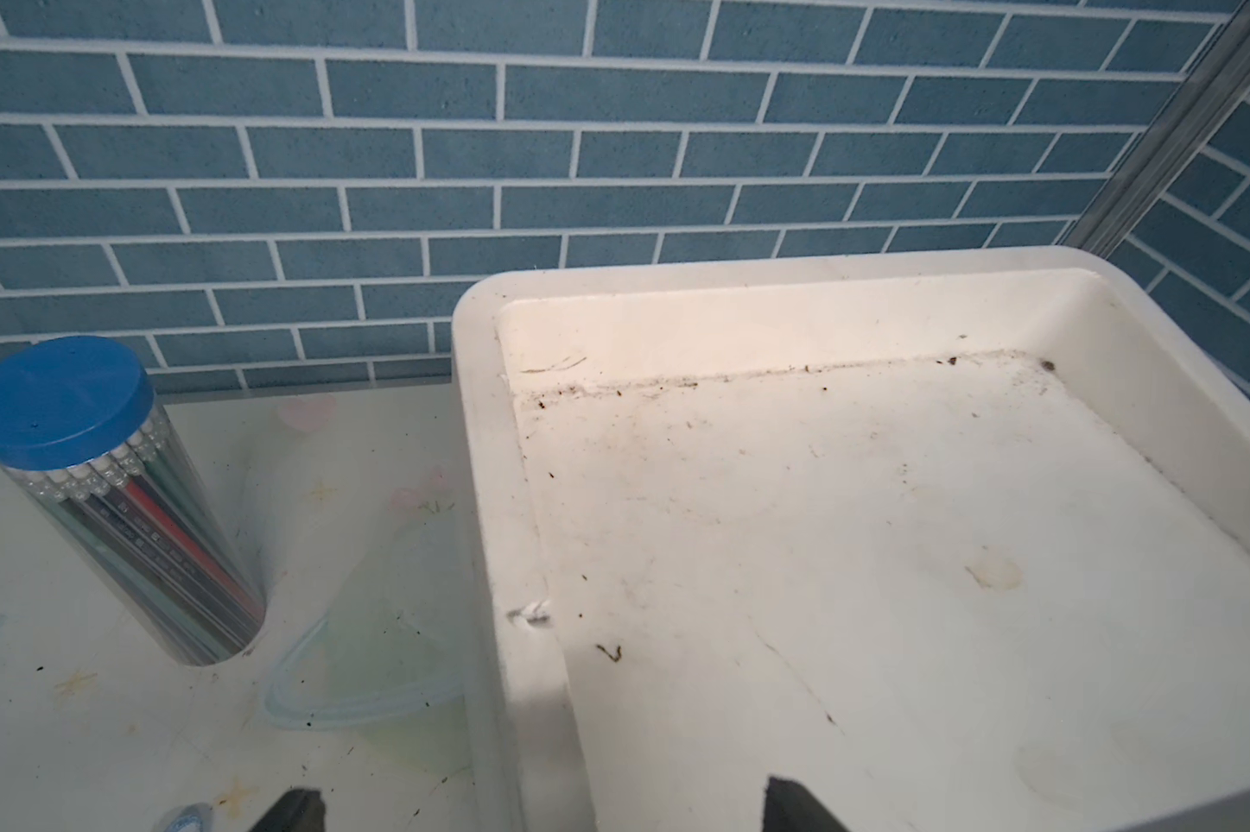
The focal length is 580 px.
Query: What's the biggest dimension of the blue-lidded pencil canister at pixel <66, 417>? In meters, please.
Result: Approximately 0.203 meters.
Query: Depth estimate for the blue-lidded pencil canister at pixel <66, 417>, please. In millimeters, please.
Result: Approximately 246 millimeters.
